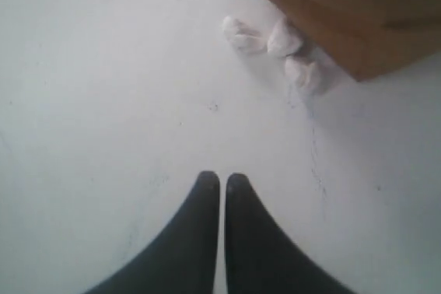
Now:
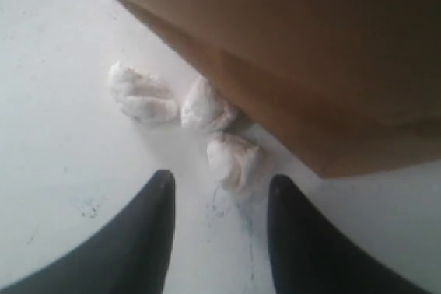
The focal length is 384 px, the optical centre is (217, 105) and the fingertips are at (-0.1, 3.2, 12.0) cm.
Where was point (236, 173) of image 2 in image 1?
[303, 77]
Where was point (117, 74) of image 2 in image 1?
[228, 22]
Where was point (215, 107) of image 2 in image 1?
[289, 39]
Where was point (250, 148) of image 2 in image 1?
[312, 62]
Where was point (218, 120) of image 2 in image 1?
[291, 47]
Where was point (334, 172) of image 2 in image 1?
[364, 75]
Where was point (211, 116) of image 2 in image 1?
[287, 44]
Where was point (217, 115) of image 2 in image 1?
[290, 44]
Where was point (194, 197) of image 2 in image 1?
[276, 98]
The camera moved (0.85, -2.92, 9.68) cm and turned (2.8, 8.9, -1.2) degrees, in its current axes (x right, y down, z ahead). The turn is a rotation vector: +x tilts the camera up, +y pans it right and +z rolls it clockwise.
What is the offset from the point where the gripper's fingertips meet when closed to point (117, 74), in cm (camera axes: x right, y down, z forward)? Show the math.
Match in image 1: (228, 22)
Lens distortion: small
Corrected for the turn = (228, 22) rotated by (-2.8, -8.9, 1.2) degrees = (170, 41)
Shift in x = 170 - 117 = 53 px
Pixels from centre = 170 - 217 = -47 px
Depth = (focal length * move right - pixels from centre * move ahead) / shift = (384 * 0.85 - (-47) * 9.68) / 53 = (326.4 - (-454.96)) / 53 = 781.36 / 53 = 14.7 cm
Right of the camera = (x - centre x) * depth / focal length = (117 - 217) * 14.7 / 384 = -3.8 cm
Down from the camera = (y - centre y) * depth / focal length = (74 - 105) * 14.7 / 384 = -1.2 cm
From the fingertips = (right, down, depth) - fingertips = (-3.8, -1.2, 14.7) - (-0.1, 3.2, 12.0) = (-3.7, -4.4, 2.7) cm
Would closing now pinch that exact spot? no
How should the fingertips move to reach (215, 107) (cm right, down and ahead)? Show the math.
Match in image 1: (289, 39)
Lens distortion: small
Corrected for the turn = (289, 39) rotated by (-2.8, -8.9, 1.2) degrees = (229, 60)
Shift in y = 60 - 107 = -47 px
Pixels from centre = 60 - 105 = -45 px
Depth = (focal length * move down - pixels from centre * move ahead) / shift = (384 * (-2.92) - (-45) * 9.68) / (-47) = (-1121.28 - (-435.6)) / (-47) = -685.68 / (-47) = 14.6 cm
Right of the camera = (x - centre x) * depth / focal length = (215 - 217) * 14.6 / 384 = -0.1 cm
Down from the camera = (y - centre y) * depth / focal length = (107 - 105) * 14.6 / 384 = 0.1 cm
From the fingertips = (right, down, depth) - fingertips = (-0.1, 0.1, 14.6) - (-0.1, 3.2, 12.0) = (0.0, -3.1, 2.6) cm
Would closing now pinch that exact spot? no
